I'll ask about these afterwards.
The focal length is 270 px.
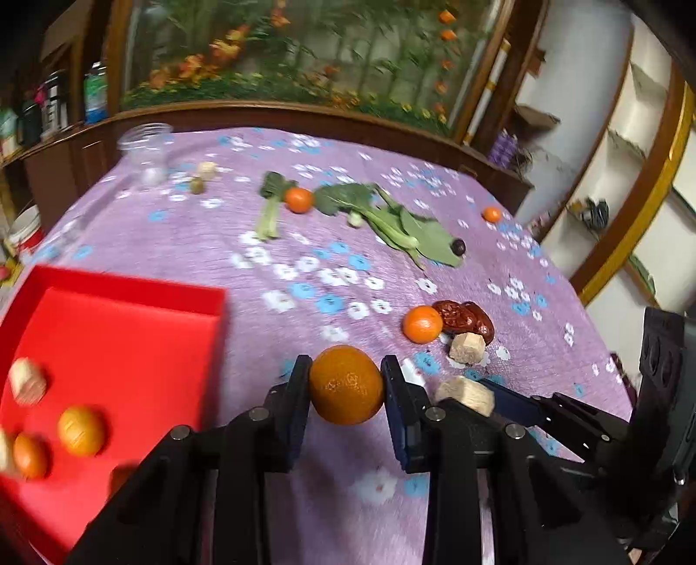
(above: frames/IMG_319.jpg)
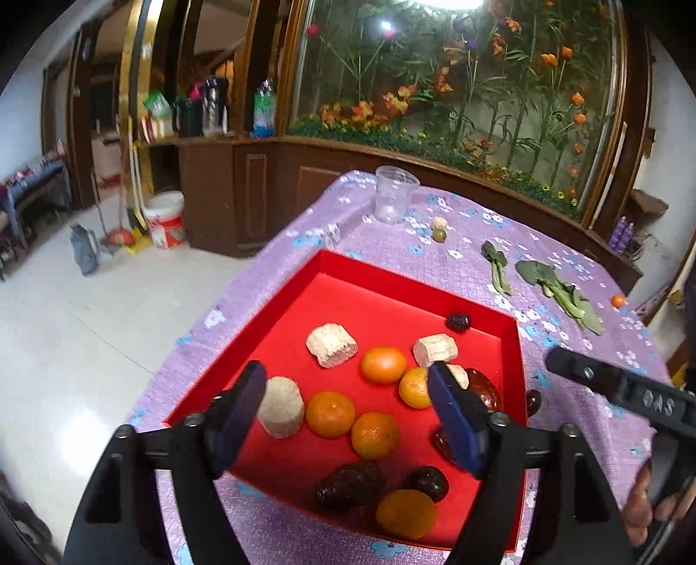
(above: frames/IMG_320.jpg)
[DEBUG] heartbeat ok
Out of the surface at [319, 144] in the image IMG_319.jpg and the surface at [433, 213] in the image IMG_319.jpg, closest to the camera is the surface at [433, 213] in the image IMG_319.jpg.
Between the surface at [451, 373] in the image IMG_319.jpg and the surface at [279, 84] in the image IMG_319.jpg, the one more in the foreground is the surface at [451, 373] in the image IMG_319.jpg.
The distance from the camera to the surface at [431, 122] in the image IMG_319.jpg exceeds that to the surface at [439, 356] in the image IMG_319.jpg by 0.935 m.
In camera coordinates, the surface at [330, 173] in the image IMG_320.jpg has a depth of 1.269 m.
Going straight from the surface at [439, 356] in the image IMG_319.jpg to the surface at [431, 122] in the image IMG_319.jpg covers 1.387 m.
